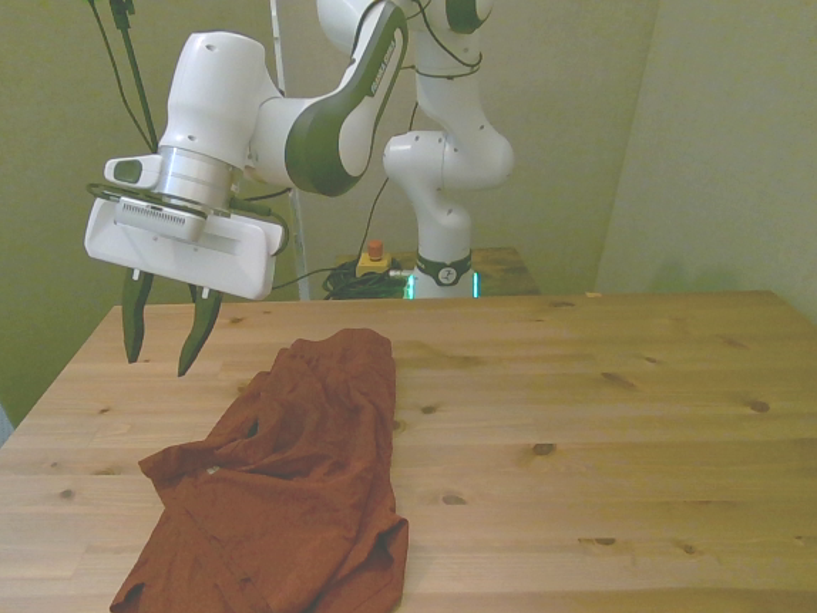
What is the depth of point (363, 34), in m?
0.620
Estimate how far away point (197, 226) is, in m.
0.568
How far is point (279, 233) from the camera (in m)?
0.571
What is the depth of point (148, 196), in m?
0.563
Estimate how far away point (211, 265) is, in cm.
56.7
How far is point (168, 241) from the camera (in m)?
0.571
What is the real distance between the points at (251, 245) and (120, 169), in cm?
15.0
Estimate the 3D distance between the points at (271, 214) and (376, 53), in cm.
21.6
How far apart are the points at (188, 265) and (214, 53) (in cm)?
20.3
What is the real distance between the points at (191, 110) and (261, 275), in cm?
16.9
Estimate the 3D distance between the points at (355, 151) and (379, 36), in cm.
14.6
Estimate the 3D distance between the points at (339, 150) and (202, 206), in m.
0.150
